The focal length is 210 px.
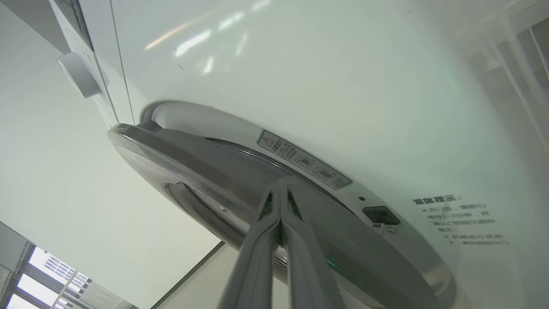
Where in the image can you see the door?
[192,159]

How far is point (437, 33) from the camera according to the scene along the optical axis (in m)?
0.06

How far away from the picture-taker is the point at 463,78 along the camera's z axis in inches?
2.55

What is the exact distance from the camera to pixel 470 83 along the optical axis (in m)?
0.07

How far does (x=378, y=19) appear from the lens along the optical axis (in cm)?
6.7
